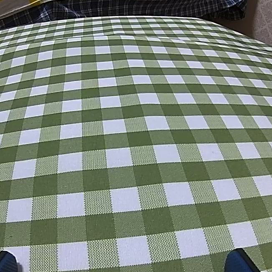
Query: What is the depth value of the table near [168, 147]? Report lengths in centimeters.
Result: 15.9 centimetres
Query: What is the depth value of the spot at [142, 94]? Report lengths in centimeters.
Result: 20.0 centimetres
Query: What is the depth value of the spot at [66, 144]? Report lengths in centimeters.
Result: 15.9 centimetres
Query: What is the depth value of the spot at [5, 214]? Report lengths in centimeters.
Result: 12.1 centimetres
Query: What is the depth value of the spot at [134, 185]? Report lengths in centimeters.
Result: 13.7 centimetres
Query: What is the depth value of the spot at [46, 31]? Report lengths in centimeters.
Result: 36.2 centimetres
